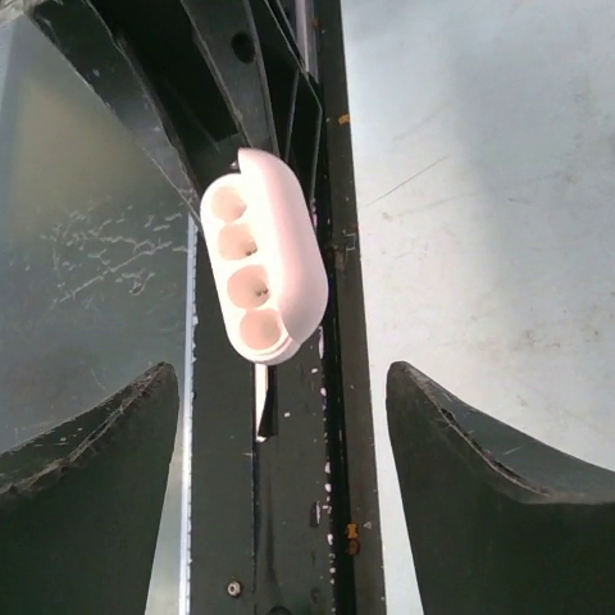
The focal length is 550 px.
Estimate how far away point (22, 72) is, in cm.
74.6
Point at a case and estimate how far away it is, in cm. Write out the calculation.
Location: (263, 254)
Endpoints: (238, 150), (290, 357)
Size in pixels = √((290 − 238)² + (357 − 150)²) = 213 px
Real size ≈ 7.0 cm
Depth = focal length × real size / size in pixels = 550 × 7.0 / 213 = 18.1 cm
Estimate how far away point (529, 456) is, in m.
0.084
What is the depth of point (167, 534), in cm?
43.5
